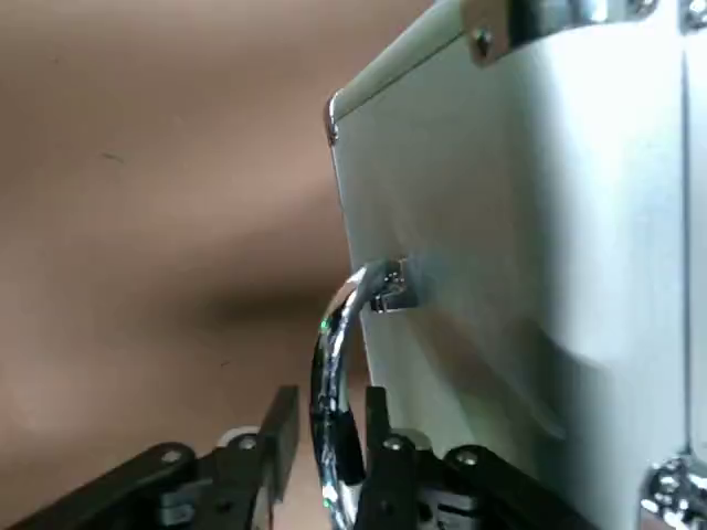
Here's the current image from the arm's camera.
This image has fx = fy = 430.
[request] camera distance: the shiny handle @ (327, 377) less than the spot at pixel (125, 374)? (yes/no)
[reply] yes
[request] is the camera less than 9 in away from the spot at pixel (383, 275)
(yes/no)
[reply] yes
[request] Which is farther away in this picture, the spot at pixel (444, 382) or the spot at pixel (185, 190)?
[reply] spot at pixel (185, 190)
[request] how far the spot at pixel (185, 190) from the spot at pixel (130, 426)
(in inches)
[reply] 9.3
